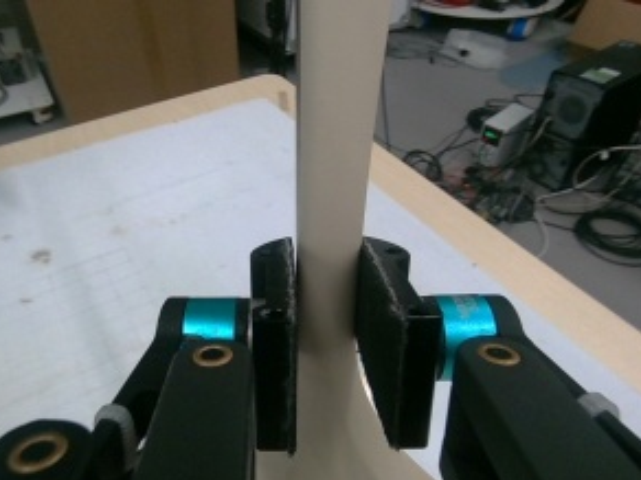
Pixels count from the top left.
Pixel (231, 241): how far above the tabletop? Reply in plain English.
Relative to the tabletop, the height of pixel (231, 241) is 0.0 centimetres.
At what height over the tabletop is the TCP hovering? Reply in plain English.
The tool tip's height over the tabletop is 21.8 centimetres.
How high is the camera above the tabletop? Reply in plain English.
The lens's height over the tabletop is 30.2 centimetres.
